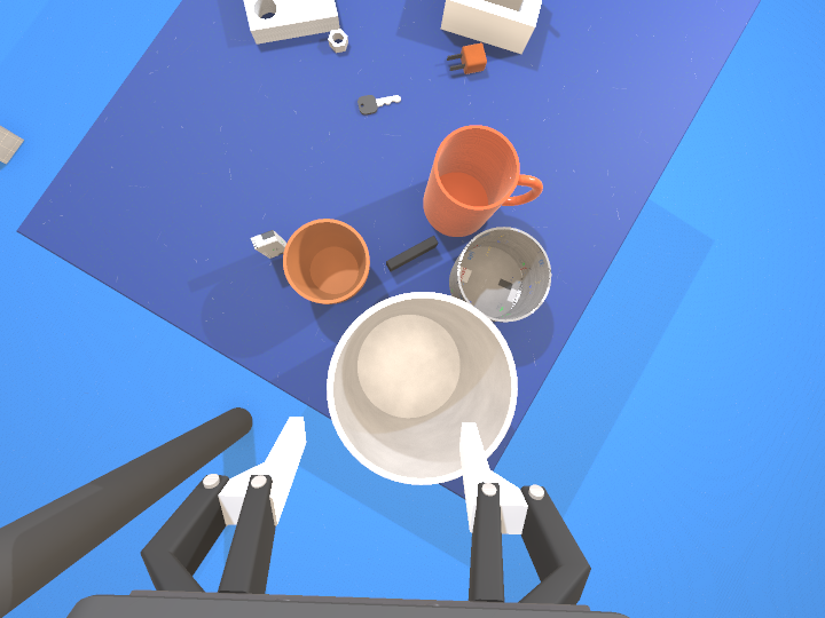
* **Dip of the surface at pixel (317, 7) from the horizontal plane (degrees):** 0°
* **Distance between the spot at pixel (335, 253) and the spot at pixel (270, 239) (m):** 0.073 metres
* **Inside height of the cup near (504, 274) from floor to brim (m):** 0.065 metres
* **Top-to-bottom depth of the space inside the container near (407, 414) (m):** 0.164 metres
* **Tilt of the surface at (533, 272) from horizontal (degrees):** 87°
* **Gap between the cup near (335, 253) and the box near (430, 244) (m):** 0.021 metres
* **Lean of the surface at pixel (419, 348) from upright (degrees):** 90°
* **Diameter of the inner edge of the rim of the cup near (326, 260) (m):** 0.075 metres
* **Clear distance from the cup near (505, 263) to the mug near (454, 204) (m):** 0.012 metres
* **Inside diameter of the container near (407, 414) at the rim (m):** 0.123 metres
